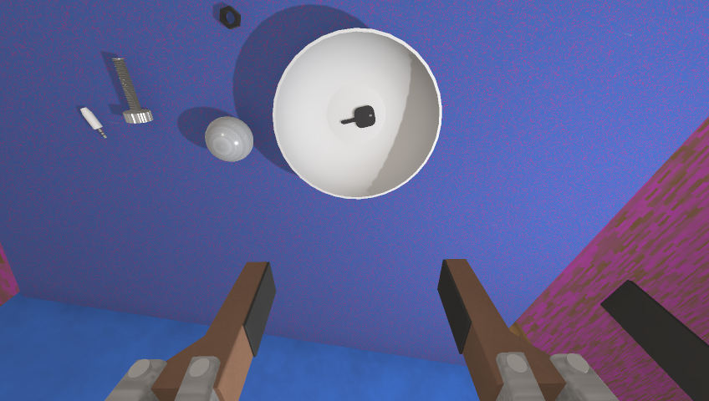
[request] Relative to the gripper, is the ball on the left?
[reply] Yes.
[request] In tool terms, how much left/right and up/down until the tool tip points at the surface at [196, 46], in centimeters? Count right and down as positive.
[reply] (-19, -8)
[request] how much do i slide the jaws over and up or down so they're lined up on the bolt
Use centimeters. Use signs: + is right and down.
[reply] (-27, -2)
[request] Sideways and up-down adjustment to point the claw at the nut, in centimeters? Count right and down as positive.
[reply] (-14, -10)
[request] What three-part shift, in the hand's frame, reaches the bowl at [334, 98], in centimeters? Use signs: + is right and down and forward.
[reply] (-2, -2, 30)
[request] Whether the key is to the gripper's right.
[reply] Yes.
